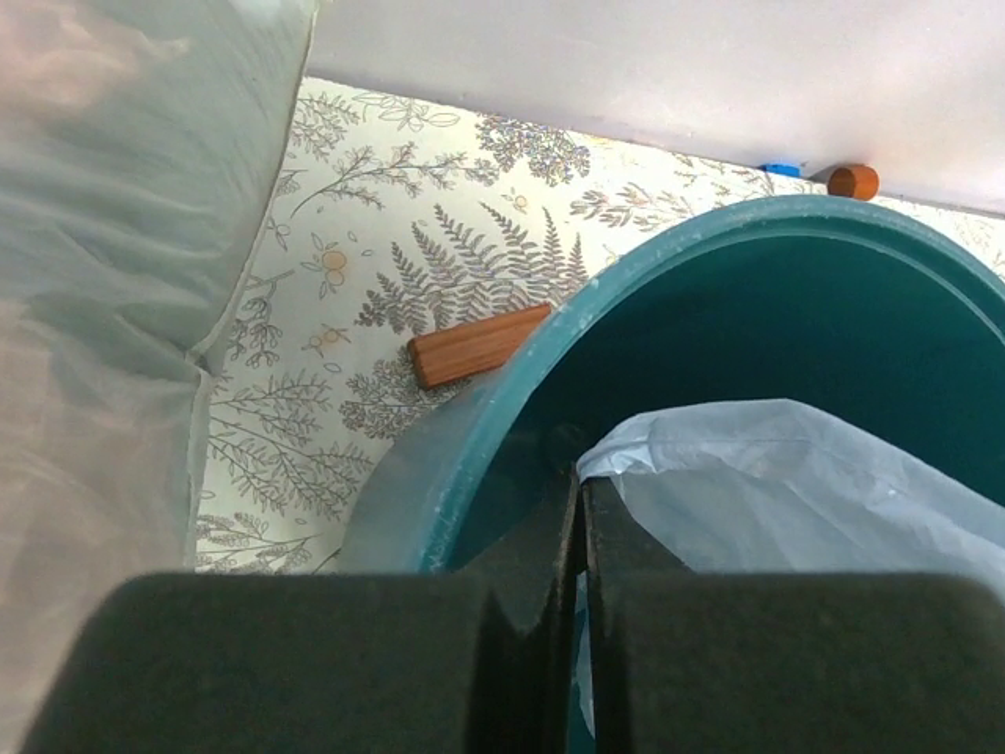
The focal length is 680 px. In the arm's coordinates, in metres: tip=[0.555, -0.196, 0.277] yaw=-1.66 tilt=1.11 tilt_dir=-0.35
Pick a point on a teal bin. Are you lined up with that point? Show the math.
Teal bin: pixel (800, 299)
Where the gripper would land if it went straight down: (377, 487)
Gap right in the picture ≈ 0.090 m
Gap up in the picture ≈ 0.058 m
Picture right, in the arm's axes = (cos(yaw), sin(yaw)) = (cos(-1.66), sin(-1.66)) = (-0.089, -0.996)
Picture up, in the arm's axes = (-sin(yaw), cos(yaw)) = (0.996, -0.089)
Move = gap right · picture right + gap up · picture up = 0.090 · (-0.089, -0.996) + 0.058 · (0.996, -0.089) = (0.050, -0.095) m
Goal = tip + move = (0.555, -0.196) + (0.050, -0.095) = (0.605, -0.291) m
Length of the move = √(0.050² + (-0.095)²) = 0.107 m
Lined up (within 0.02 m)? 0.107 ≥ 0.02, so no
